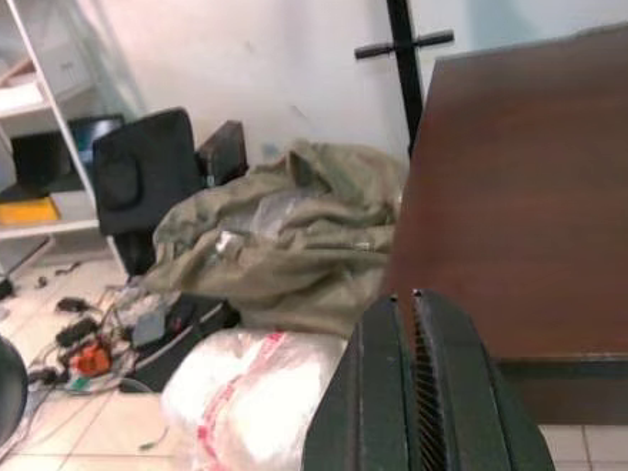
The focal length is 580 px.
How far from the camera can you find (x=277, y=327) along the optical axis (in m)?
1.08

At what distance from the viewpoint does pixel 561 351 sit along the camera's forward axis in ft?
1.00

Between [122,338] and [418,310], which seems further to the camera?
[122,338]

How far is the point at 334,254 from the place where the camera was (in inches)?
38.92

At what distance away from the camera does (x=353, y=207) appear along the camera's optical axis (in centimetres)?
107.7

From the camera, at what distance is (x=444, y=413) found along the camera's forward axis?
0.242 feet

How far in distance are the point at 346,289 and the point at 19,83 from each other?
4.465 feet

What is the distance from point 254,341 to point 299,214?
0.816 ft

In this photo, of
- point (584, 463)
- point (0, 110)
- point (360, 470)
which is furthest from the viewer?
point (0, 110)

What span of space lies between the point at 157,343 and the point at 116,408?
210 millimetres

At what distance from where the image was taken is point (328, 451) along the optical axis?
2.84 inches

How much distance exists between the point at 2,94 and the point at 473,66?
1543 millimetres

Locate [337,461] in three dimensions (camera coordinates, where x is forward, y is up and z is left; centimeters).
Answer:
(7.0, -2.7, -0.3)

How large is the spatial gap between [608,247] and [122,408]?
4.210ft

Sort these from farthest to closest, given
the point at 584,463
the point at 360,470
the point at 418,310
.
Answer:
the point at 584,463 > the point at 418,310 > the point at 360,470

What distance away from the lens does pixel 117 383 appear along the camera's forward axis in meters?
1.49

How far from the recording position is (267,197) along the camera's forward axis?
124.0cm

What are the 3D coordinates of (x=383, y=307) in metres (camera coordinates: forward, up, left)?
(0.106, -0.013, -0.013)

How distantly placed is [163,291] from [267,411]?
35.5cm

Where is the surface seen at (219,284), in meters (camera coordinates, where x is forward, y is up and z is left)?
(1.068, -0.089, 0.171)

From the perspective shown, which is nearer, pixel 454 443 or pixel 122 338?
pixel 454 443

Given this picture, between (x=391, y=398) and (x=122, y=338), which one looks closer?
(x=391, y=398)

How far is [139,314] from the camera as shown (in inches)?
66.98
